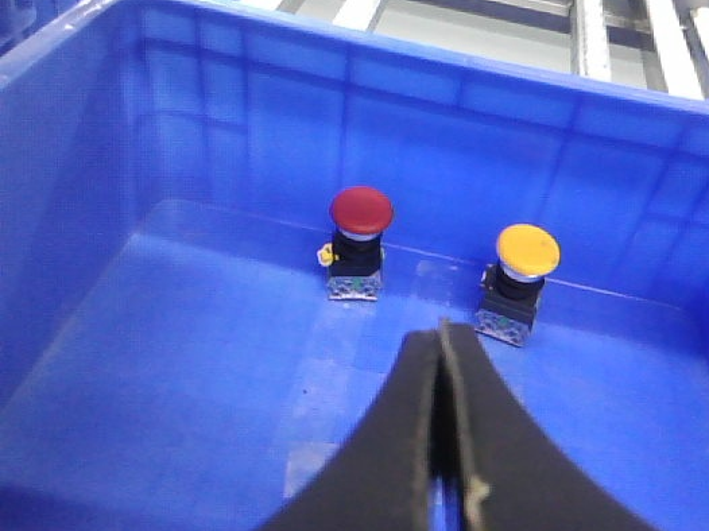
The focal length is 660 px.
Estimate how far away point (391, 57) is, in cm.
38.7
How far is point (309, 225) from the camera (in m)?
0.483
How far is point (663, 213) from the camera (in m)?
0.429
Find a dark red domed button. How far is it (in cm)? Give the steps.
Pixel: (360, 210)
Edge pixels: (330, 210), (392, 210)
Size in pixels = 392 − 330 = 62 px
True size ≈ 3.7 cm
Distance = focal length × true size / size in pixels = 660 × 3.7 / 62 = 39.4 cm
